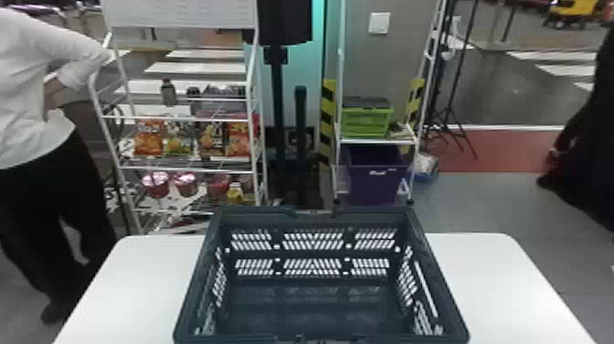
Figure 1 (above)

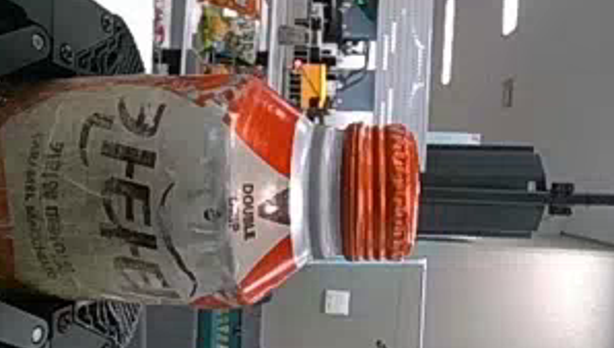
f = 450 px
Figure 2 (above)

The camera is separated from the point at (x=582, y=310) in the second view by 2.23 meters.
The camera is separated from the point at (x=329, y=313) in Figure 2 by 2.33 meters.
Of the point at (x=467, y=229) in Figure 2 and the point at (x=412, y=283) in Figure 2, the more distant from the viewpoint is the point at (x=412, y=283) in Figure 2.
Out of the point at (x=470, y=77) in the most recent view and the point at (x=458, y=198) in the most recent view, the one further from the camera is the point at (x=470, y=77) in the most recent view.
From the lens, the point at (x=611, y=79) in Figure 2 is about 2.63 meters away.
